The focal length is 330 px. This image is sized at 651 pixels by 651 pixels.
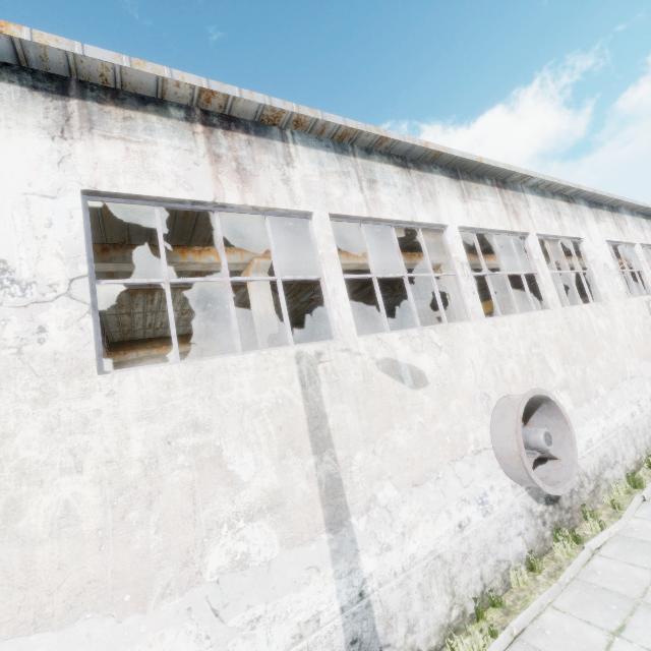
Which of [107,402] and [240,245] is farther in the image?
[240,245]

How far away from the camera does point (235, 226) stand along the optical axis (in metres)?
10.2

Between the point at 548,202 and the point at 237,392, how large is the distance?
13.1 meters

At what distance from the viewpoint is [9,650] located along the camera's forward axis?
10.5 ft

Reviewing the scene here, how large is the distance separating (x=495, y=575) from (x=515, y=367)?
4.58 metres

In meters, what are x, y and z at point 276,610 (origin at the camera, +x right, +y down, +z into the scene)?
(-0.66, 3.84, 4.38)

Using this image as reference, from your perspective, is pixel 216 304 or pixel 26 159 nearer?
pixel 26 159

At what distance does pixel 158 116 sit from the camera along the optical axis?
540 centimetres

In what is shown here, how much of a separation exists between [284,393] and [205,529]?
6.75ft

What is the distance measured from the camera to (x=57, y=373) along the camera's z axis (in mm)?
3912

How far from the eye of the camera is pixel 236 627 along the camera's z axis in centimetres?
412

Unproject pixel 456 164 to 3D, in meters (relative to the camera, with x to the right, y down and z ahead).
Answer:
(3.72, -4.59, 9.27)

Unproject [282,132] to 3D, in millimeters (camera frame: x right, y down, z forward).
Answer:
(-879, -3921, 6621)

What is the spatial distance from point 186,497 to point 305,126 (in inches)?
275

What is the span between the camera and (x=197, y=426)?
450cm

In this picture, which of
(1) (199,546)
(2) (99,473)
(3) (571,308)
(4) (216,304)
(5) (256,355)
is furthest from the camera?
(4) (216,304)

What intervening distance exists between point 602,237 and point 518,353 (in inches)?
373

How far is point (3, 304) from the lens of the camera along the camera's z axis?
3836mm

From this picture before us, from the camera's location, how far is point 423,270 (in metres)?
20.0

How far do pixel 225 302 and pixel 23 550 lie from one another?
48.8ft

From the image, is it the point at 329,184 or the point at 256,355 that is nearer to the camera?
the point at 256,355

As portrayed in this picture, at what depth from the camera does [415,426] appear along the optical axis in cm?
633

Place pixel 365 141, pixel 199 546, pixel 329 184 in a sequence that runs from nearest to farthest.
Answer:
pixel 199 546, pixel 329 184, pixel 365 141
